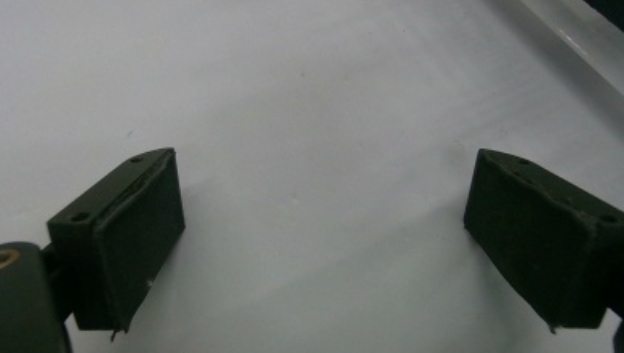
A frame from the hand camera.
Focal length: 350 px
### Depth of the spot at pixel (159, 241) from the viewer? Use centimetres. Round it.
roughly 9cm

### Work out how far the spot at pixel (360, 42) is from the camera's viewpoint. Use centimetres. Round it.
roughly 17cm

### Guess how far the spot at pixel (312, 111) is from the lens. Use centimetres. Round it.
roughly 15cm

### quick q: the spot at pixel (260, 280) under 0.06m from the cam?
no

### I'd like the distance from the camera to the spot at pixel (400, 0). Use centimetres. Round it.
roughly 18cm

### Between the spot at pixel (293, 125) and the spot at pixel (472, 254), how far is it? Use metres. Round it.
roughly 0.09m

